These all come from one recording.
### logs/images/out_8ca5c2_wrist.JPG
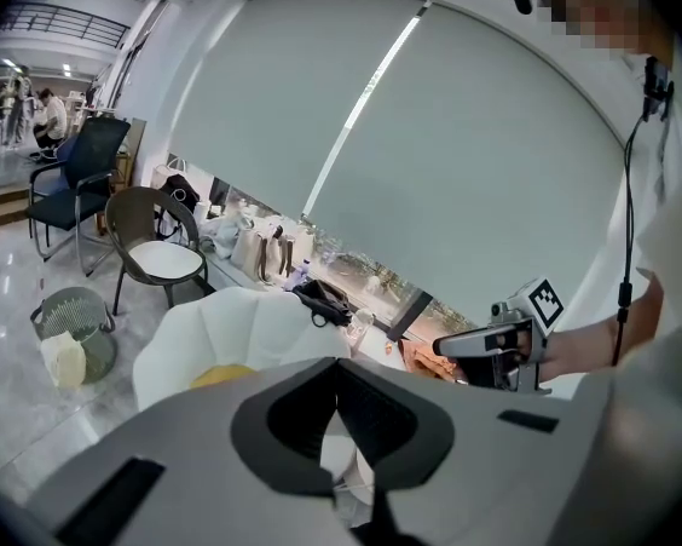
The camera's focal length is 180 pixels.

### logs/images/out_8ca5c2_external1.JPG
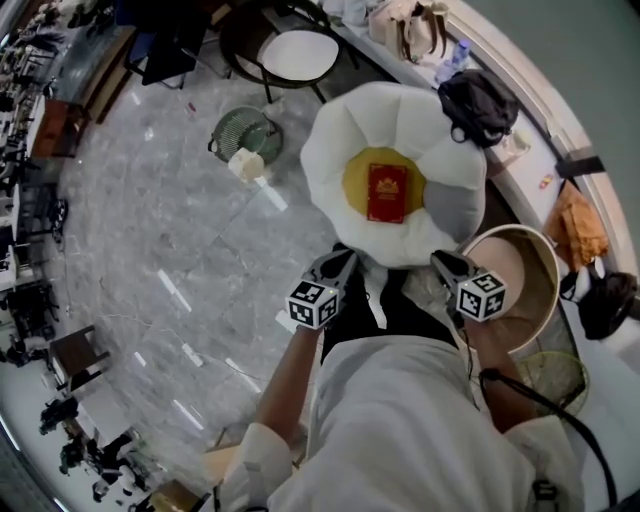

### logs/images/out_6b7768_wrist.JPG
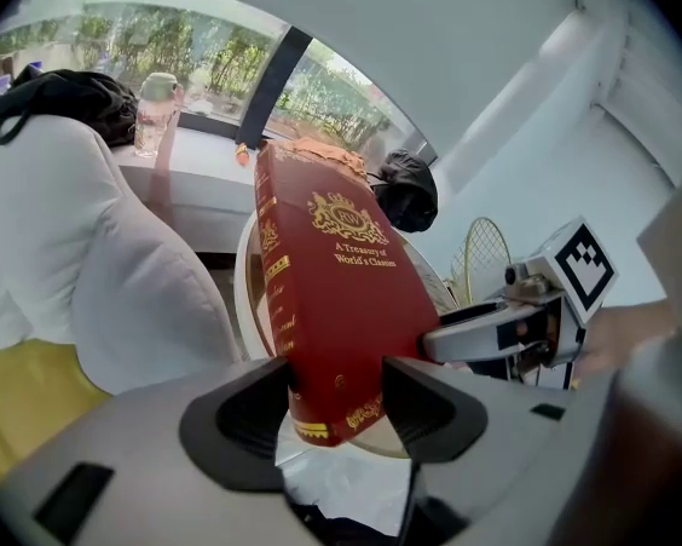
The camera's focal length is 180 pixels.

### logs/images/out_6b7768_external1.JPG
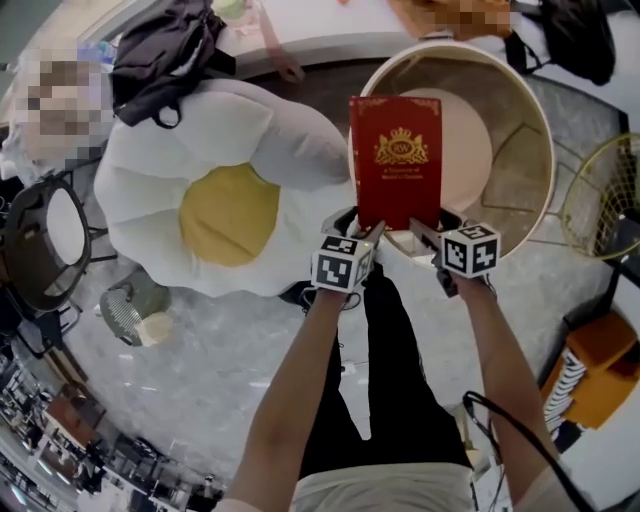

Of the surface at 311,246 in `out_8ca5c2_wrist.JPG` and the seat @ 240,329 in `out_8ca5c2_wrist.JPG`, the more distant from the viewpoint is the surface at 311,246 in `out_8ca5c2_wrist.JPG`.
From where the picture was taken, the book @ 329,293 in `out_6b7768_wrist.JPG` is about 0.106 metres away.
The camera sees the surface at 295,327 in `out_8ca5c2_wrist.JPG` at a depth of 0.729 metres.
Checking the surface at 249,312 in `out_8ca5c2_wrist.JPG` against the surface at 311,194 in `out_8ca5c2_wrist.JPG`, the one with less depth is the surface at 249,312 in `out_8ca5c2_wrist.JPG`.
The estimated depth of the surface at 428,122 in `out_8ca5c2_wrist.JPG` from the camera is 0.719 metres.
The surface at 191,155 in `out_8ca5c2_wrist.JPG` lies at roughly 1.119 metres from the camera.
